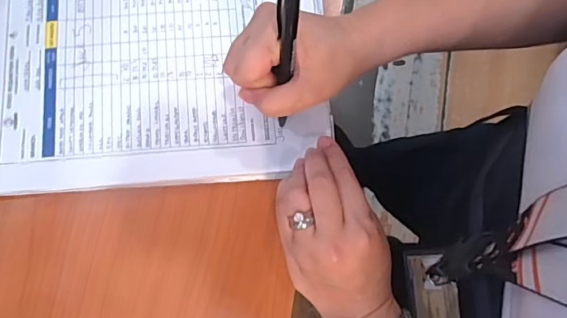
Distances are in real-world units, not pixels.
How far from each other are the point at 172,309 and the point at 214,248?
52 mm

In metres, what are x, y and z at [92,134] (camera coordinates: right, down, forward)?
(-0.150, -0.019, 0.347)

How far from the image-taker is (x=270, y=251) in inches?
13.92

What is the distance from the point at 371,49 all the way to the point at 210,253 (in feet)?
0.63

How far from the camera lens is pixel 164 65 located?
0.36m

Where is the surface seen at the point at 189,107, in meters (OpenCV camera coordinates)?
(-0.076, -0.041, 0.358)

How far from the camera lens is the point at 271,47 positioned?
0.29 meters

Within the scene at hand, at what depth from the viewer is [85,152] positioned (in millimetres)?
344

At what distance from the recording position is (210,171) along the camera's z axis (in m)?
0.35

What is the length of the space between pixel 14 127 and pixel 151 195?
12.1 centimetres

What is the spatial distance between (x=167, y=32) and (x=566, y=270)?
12.24 inches

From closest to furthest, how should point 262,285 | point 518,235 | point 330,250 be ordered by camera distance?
point 518,235 → point 330,250 → point 262,285

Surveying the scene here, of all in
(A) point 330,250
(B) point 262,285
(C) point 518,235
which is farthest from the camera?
(B) point 262,285

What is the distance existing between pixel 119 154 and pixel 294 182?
139 mm

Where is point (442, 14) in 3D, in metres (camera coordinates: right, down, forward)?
(0.114, -0.105, 0.327)

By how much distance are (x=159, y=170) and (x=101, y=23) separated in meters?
0.14

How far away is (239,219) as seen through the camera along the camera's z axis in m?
0.36

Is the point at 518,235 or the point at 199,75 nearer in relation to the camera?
the point at 518,235

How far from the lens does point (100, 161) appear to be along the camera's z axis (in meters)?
0.34

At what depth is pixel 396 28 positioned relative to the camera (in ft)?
1.08

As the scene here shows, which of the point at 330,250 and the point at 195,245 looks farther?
the point at 195,245

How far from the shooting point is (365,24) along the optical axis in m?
0.33
